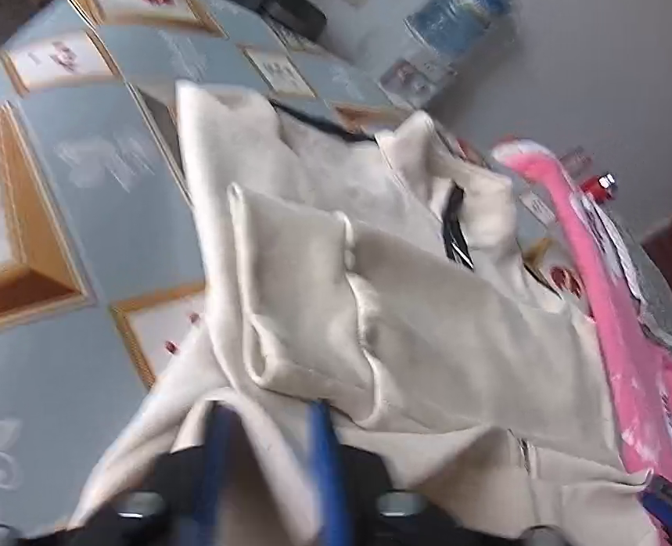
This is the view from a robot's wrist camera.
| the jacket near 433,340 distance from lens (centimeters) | 26.6 |
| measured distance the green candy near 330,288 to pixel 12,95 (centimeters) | not in this picture |
